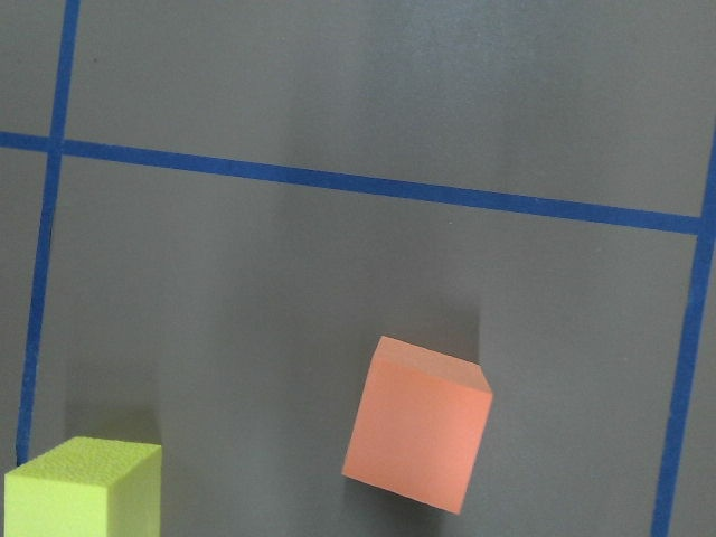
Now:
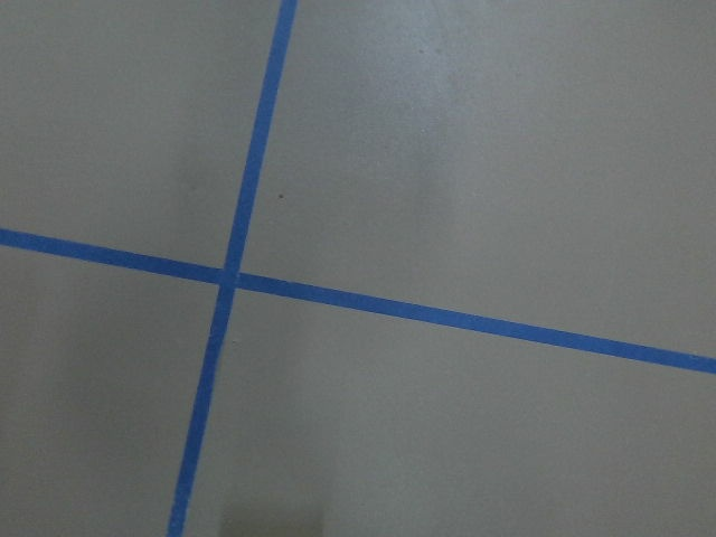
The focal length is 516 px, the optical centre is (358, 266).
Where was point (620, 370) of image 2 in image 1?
[458, 216]
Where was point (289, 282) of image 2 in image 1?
[109, 145]
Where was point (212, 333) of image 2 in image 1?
[44, 200]
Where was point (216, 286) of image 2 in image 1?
[45, 154]
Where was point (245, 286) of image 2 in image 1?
[70, 152]
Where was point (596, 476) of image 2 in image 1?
[435, 332]
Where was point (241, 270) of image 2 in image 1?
[65, 137]
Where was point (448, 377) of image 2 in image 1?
[269, 232]
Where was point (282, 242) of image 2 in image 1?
[100, 105]
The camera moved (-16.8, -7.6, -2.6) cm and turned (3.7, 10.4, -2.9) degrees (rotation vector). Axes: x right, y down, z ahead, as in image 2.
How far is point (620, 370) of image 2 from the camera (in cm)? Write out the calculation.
Match in image 1: (458, 216)
Lens distortion: small
With the camera's turn undone = (458, 216) rotated by (-3.7, -10.4, 2.9) degrees = (364, 253)
Shift in x = 364 - 620 = -256 px
Pixels from centre = 364 - 358 = 6 px
Depth = (focal length * move right - pixels from centre * move ahead) / shift = (516 * (-16.8) - 6 * (-2.6)) / (-256) = (-8668.8 - (-15.6)) / (-256) = -8653.2 / (-256) = 33.8 cm
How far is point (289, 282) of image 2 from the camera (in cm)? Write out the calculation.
Match in image 1: (109, 145)
Lens distortion: small
With the camera's turn undone = (109, 145) rotated by (-3.7, -10.4, 2.9) degrees = (-7, 152)
Shift in x = -7 - 289 = -296 px
Pixels from centre = -7 - 358 = -365 px
Depth = (focal length * move right - pixels from centre * move ahead) / shift = (516 * (-16.8) - (-365) * (-2.6)) / (-296) = (-8668.8 - 949) / (-296) = -9617.8 / (-296) = 32.5 cm
